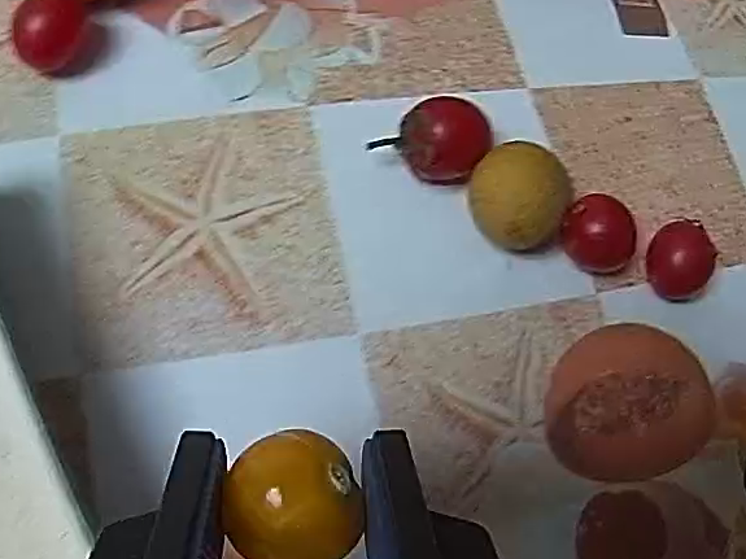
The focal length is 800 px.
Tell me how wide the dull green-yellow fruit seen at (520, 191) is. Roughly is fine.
Roughly 24 mm.
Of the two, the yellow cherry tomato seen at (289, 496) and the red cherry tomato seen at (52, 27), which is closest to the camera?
The yellow cherry tomato is in front.
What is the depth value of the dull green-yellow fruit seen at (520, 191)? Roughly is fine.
182 mm or so.
